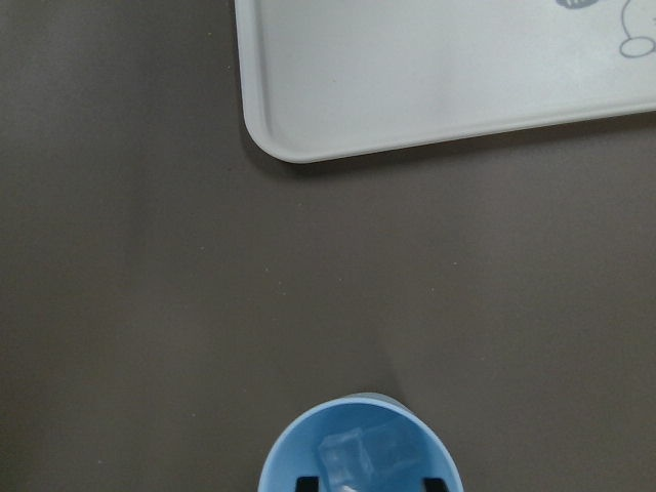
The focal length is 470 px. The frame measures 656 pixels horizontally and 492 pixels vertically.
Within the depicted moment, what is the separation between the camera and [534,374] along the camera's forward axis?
0.247 metres

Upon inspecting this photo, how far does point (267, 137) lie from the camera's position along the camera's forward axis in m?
0.282

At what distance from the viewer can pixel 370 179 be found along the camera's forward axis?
0.901 ft

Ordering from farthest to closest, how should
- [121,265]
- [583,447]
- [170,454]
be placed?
[121,265]
[170,454]
[583,447]

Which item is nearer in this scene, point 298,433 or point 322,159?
point 298,433

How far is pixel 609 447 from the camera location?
0.779ft

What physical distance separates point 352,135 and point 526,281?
0.127 meters

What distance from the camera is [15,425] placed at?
0.281 m

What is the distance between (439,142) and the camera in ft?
0.894

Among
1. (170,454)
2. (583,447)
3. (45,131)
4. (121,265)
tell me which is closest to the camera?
(583,447)

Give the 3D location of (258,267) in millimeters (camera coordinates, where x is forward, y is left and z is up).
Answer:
(276, 41, -13)

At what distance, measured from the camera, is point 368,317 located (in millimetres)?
263

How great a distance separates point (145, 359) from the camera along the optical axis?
0.277 m

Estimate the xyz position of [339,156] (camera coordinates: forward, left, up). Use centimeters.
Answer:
(27.2, -0.6, 5.1)

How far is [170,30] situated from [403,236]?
0.202 m

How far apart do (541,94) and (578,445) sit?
18.9 cm

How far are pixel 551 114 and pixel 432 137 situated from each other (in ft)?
0.222

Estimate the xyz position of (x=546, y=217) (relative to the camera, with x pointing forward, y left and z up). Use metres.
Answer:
(0.259, -0.119, 0.015)

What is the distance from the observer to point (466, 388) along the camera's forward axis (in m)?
0.251

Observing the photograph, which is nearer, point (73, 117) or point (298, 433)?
point (298, 433)

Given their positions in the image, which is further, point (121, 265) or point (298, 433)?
point (121, 265)

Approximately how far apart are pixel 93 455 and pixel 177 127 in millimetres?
201

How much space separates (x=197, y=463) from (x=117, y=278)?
4.64 inches
